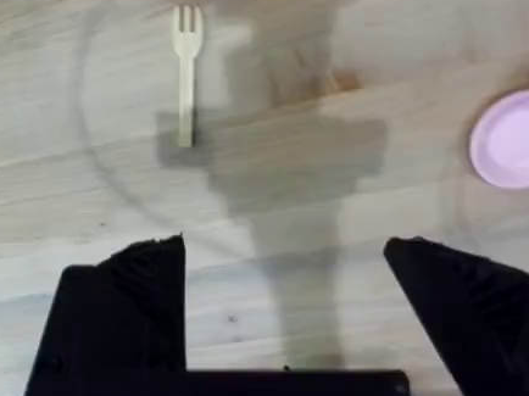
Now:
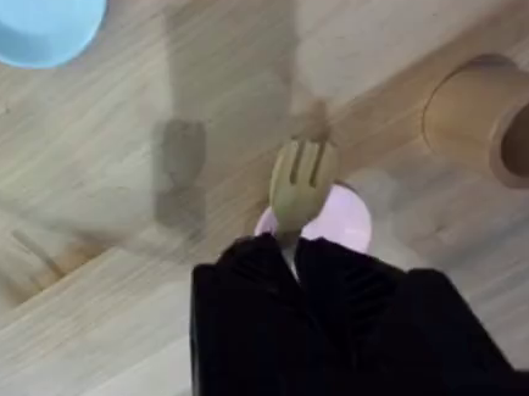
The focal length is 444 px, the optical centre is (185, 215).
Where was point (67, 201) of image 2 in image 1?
[357, 35]
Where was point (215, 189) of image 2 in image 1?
[468, 71]
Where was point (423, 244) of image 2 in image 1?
out of view
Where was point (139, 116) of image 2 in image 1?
out of view
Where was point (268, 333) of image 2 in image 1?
on the gripper
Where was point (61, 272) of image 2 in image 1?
[318, 93]
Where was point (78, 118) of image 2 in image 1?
out of view
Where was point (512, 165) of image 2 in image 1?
out of view
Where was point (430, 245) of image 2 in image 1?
out of view
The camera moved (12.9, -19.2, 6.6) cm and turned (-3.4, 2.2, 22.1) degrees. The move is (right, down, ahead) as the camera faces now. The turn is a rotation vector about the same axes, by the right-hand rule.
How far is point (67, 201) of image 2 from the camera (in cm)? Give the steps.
In image 1: (357, 35)
Lens distortion: small
Corrected for the turn = (357, 35) rotated by (3.4, -2.2, -22.1) degrees = (256, -44)
Parallax in y = -44 - 201 = -245 px
Pixels from centre = -44 - 215 = -259 px
Depth = (focal length · move down - pixels from centre · move ahead) / parallax = (444 · (-19.2) - (-259) · 6.6) / (-245) = (-8524.8 - (-1709.4)) / (-245) = -6815.4 / (-245) = 27.8 cm
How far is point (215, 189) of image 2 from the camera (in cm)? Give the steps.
In image 1: (468, 71)
Lens distortion: small
Corrected for the turn = (468, 71) rotated by (3.4, -2.2, -22.1) degrees = (373, -49)
Parallax in y = -49 - 189 = -238 px
Pixels from centre = -49 - 215 = -264 px
Depth = (focal length · move down - pixels from centre · move ahead) / parallax = (444 · (-19.2) - (-264) · 6.6) / (-238) = (-8524.8 - (-1742.4)) / (-238) = -6782.4 / (-238) = 28.5 cm
